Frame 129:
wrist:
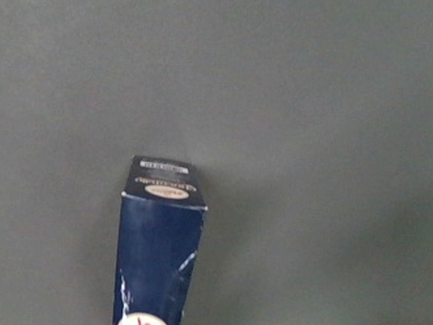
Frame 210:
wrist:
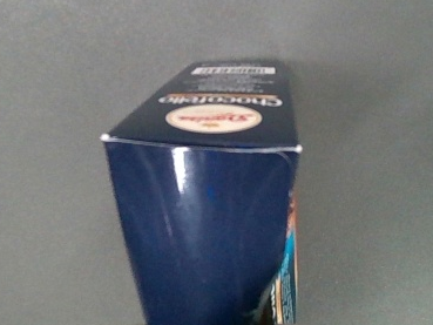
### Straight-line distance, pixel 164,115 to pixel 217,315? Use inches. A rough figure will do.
2

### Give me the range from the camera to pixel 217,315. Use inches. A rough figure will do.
4

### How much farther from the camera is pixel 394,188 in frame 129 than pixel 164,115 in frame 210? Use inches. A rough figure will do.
11

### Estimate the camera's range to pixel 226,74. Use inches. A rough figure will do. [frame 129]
14

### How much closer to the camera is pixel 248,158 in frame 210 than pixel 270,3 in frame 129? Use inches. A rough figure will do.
11

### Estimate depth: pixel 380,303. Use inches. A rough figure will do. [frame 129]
16

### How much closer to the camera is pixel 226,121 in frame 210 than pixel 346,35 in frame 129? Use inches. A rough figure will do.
10

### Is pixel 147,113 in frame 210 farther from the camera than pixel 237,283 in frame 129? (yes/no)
No.

